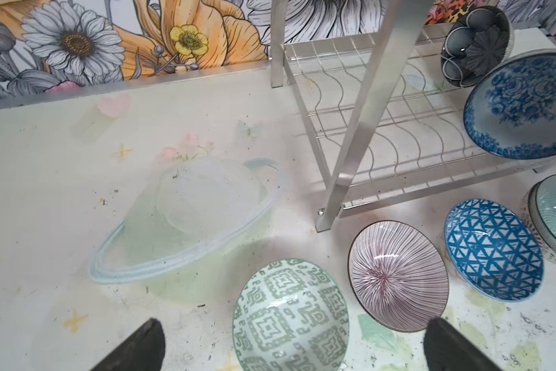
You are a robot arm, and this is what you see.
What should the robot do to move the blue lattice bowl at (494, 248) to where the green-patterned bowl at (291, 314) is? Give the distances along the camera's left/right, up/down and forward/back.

Left by 27.1 cm, down by 6.4 cm, back by 3.9 cm

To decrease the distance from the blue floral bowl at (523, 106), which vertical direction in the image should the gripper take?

Up

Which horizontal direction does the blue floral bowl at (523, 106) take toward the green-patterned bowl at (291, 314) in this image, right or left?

Left

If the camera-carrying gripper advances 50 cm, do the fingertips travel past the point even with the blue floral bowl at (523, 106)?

Yes

